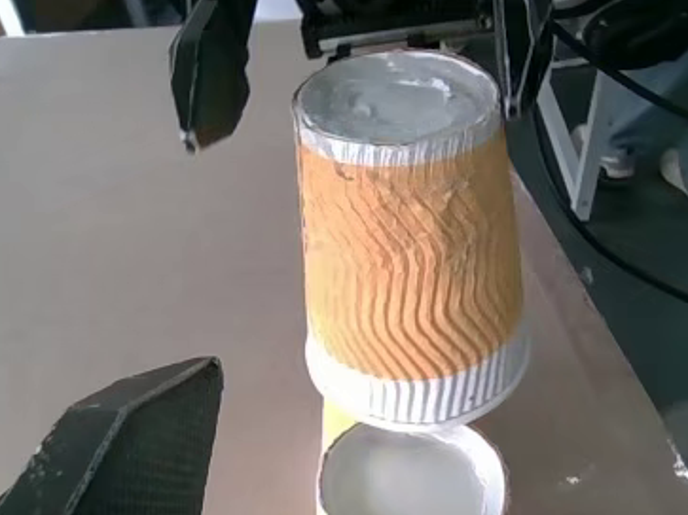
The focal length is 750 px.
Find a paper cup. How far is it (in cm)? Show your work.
Position in the image: (417, 347)
Opposite edges: (303, 246), (515, 235)
Size in the image = √((515 - 303)² + (246 - 235)²) = 212 px
Real size ≈ 5.4 cm
Depth = focal length × real size / size in the image = 750 × 5.4 / 212 = 19.1 cm
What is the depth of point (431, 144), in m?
0.165
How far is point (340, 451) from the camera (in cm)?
21.1
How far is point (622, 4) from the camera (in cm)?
37.0
